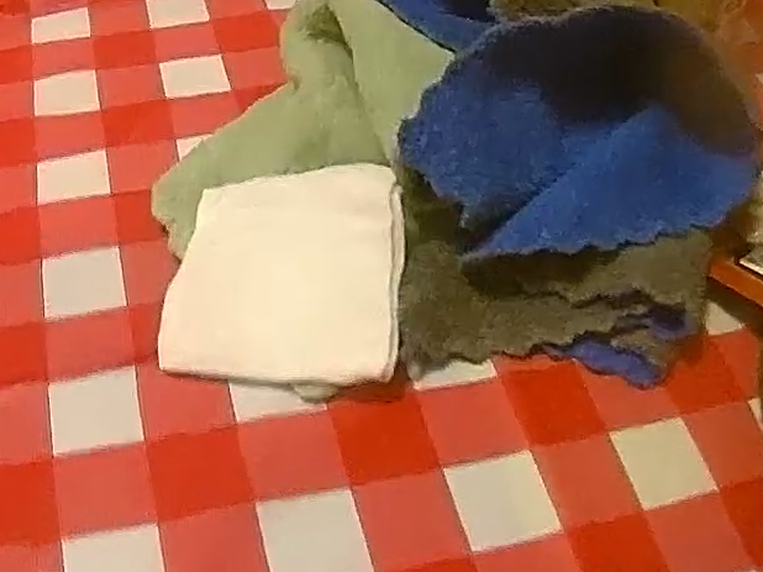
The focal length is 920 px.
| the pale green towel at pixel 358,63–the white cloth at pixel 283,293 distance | 0.082 m |
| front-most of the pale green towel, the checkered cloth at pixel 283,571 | the checkered cloth |
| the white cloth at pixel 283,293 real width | 0.071 m |
